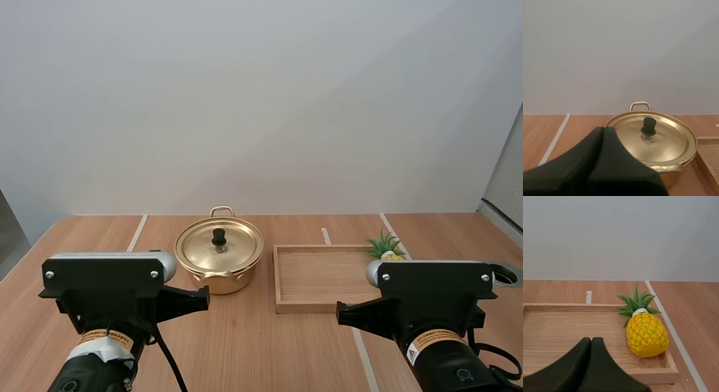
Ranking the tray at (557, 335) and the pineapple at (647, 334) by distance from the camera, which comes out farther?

Looks like the tray.

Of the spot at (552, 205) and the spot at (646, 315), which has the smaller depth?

The spot at (646, 315) is nearer.

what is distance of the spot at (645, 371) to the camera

That's 0.225m.

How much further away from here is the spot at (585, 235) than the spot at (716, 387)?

by 0.181m

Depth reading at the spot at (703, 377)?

0.251m, roughly.

